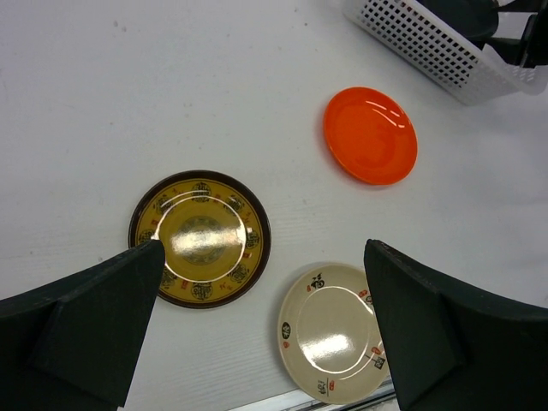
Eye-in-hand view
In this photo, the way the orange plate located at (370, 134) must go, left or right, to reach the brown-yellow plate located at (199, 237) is left.
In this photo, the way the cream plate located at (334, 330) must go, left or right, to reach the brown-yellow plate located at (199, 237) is left.
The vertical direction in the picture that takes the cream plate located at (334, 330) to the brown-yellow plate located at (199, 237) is up.
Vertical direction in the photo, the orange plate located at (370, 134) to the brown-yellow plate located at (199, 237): down.
